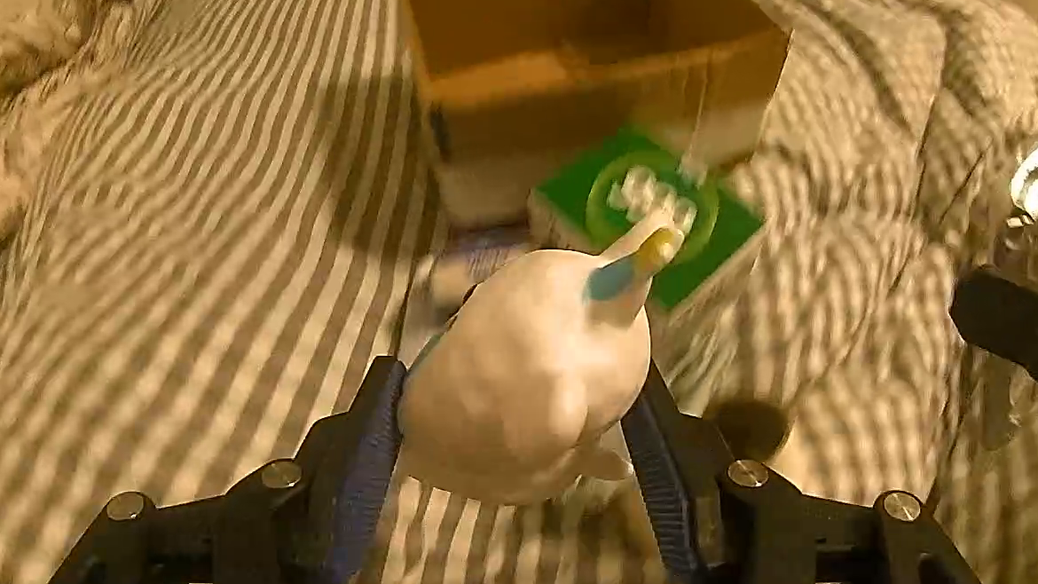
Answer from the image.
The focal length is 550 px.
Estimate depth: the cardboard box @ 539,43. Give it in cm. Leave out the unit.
45.0

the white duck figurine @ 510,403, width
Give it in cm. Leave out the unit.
3.9

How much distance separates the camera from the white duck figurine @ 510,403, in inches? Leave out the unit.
3.6

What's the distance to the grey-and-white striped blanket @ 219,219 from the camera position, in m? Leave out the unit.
0.314

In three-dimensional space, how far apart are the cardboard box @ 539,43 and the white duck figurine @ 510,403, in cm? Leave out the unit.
40.8

